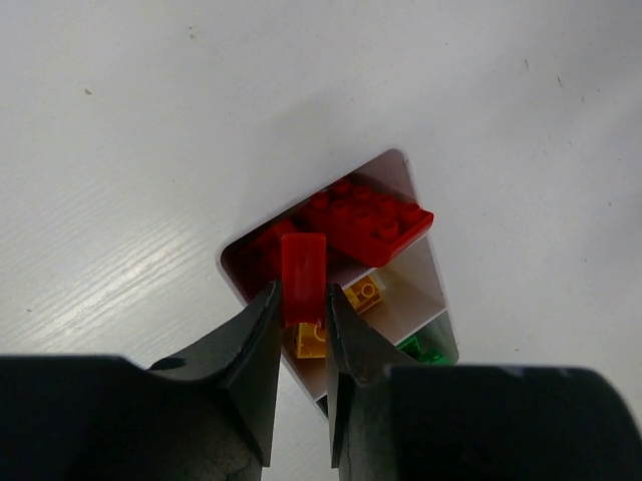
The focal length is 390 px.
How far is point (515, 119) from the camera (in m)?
0.34
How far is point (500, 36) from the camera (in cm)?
33.1
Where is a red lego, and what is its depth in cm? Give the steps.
Position in the image: (366, 224)
Edges: (347, 254), (378, 193)
Apparent size = sqrt((378 - 347)^2 + (254 - 193)^2) = 68 px
Actual size: about 3.5 cm
Depth = focal length * actual size / apparent size = 390 * 3.5 / 68 = 20.1 cm
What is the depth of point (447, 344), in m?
0.25
